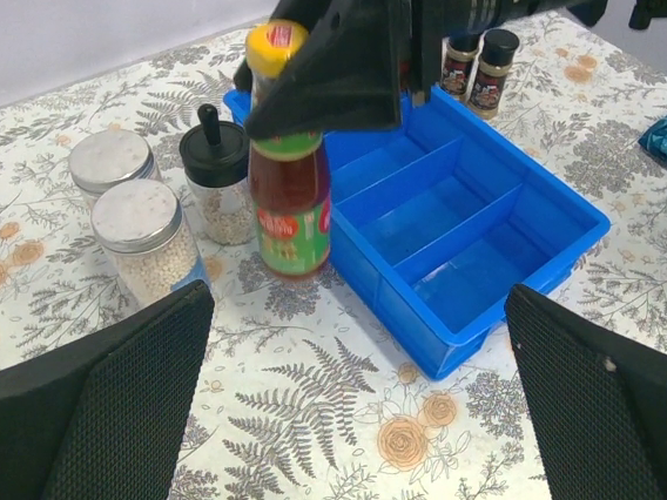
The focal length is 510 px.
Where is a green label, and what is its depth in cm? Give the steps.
Pixel: (294, 235)
Opposite edges: (260, 245), (328, 232)
Apparent size = sqrt((328 - 260)**2 + (245 - 232)**2) = 69 px
Actual size ~ 4.8 cm
Distance from the camera = focal length * actual size / apparent size = 510 * 4.8 / 69 = 35.5 cm
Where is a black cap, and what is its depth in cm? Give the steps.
Pixel: (214, 143)
Opposite edges: (214, 107), (214, 187)
Apparent size = 187 - 107 = 80 px
Actual size ~ 6.7 cm
Distance from the camera = focal length * actual size / apparent size = 510 * 6.7 / 80 = 42.7 cm
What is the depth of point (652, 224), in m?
0.551
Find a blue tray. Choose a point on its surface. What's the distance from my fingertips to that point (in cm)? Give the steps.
Where the fingertips would meet: at (360, 289), depth ~ 14.9 cm
Blue tray: at (509, 223), depth ~ 53.3 cm
Forward = object depth - fingertip depth = 53.3 - 14.9 = 38.4 cm
Right of the fingertips ~ 15.1 cm
Down from the fingertips ~ -2.1 cm
Total distance = sqrt(forward**2 + right**2 + down**2) = sqrt(38.4**2 + 15.1**2 + (-2.1)**2) = 41.3 cm
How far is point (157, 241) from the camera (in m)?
0.332
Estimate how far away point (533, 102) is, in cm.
67.2
